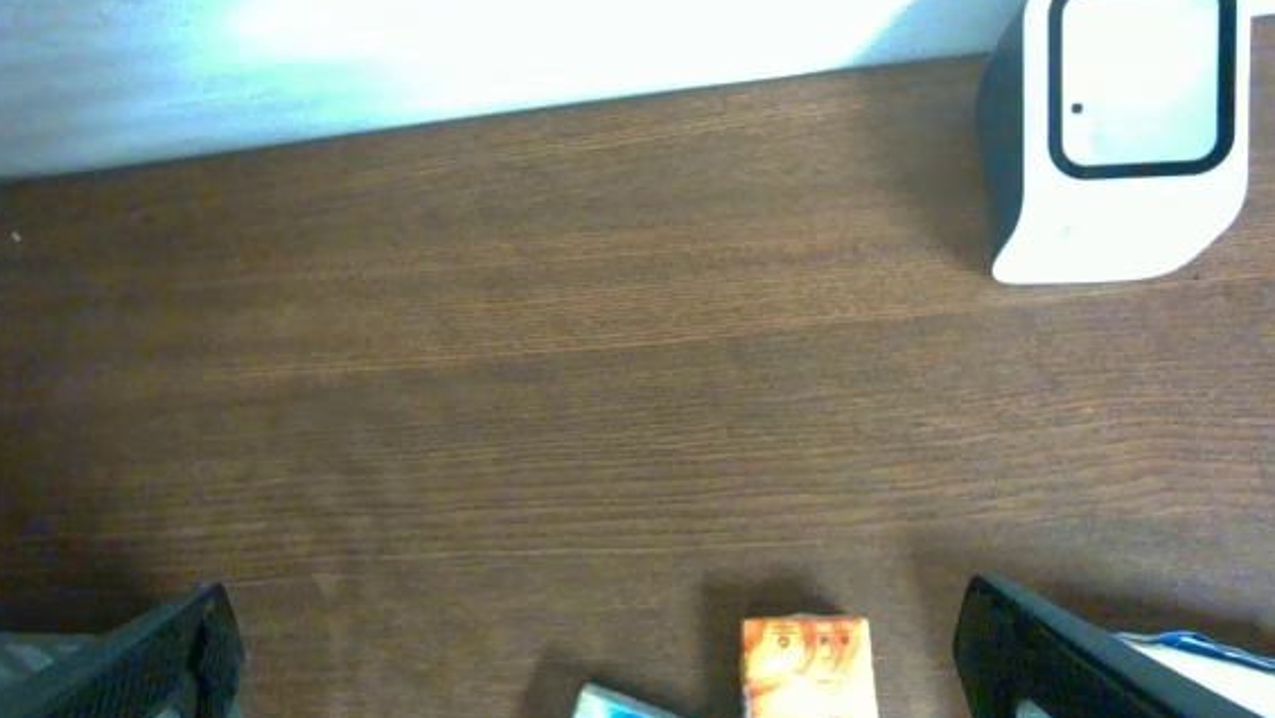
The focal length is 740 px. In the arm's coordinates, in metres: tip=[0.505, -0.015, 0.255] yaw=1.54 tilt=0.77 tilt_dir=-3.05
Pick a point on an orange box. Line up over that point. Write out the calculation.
Orange box: at (809, 683)
Spot straight below the gripper: (663, 605)
Error right in the image ≈ 0.061 m
Error up in the image ≈ -0.030 m
Image right, in the arm's axes = (cos(yaw), sin(yaw)) = (cos(1.54), sin(1.54)) = (0.031, 1.000)
Image up, in the arm's axes = (-sin(yaw), cos(yaw)) = (-1.000, 0.031)
Move = error right · image right + error up · image up = 0.061 · (0.031, 1.000) + (-0.030) · (-1.000, 0.031) = (0.032, 0.060) m
Target = tip + move = (0.505, -0.015) + (0.032, 0.060) = (0.537, 0.045) m
Length of the move = √(0.032² + 0.060²) = 0.068 m
Lined up before moving (within 0.02 m)? 0.068 ≥ 0.02, so no
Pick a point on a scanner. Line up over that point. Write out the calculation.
Scanner: at (1118, 123)
Spot straight below the gripper: (663, 605)
Error right in the image ≈ 0.200 m
Error up in the image ≈ 0.198 m
Image right, in the arm's axes = (cos(yaw), sin(yaw)) = (cos(1.54), sin(1.54)) = (0.031, 1.000)
Image up, in the arm's axes = (-sin(yaw), cos(yaw)) = (-1.000, 0.031)
Move = error right · image right + error up · image up = 0.200 · (0.031, 1.000) + 0.198 · (-1.000, 0.031) = (-0.192, 0.206) m
Target = tip + move = (0.505, -0.015) + (-0.192, 0.206) = (0.313, 0.191) m
Length of the move = √((-0.192)² + 0.206²) = 0.282 m
Lined up before moving (within 0.02 m)? 0.282 ≥ 0.02, so no
